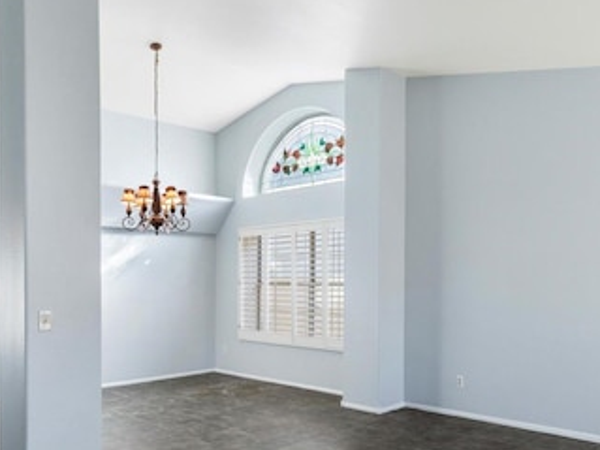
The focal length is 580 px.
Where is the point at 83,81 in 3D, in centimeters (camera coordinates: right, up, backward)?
(-137, 89, -372)

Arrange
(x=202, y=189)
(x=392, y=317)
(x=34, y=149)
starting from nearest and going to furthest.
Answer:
(x=34, y=149)
(x=392, y=317)
(x=202, y=189)

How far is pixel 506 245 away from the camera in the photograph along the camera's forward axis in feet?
18.2

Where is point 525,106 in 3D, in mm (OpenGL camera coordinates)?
(2067, 1064, -5558)

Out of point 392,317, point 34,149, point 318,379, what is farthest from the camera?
point 318,379

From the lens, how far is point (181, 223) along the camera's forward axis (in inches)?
306

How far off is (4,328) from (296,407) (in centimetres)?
334

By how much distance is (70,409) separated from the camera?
345 centimetres

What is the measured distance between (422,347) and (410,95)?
265cm

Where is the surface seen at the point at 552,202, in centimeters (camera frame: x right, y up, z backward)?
(225, 18, -533)

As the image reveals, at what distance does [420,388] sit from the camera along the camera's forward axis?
599 cm

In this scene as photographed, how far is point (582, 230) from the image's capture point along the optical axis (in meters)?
5.13

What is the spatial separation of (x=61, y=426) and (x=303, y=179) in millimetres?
4916

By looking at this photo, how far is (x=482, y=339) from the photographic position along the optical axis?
5.61m

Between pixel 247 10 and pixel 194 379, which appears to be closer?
pixel 247 10

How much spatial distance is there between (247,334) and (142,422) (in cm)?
269

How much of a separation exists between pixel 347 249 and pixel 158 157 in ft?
10.7

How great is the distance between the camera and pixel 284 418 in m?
5.54

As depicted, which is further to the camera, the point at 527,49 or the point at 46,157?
the point at 527,49

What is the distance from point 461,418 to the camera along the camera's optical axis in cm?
557

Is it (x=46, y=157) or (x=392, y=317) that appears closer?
(x=46, y=157)

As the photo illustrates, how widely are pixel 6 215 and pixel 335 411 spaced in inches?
148

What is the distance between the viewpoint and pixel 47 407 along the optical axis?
3341 millimetres
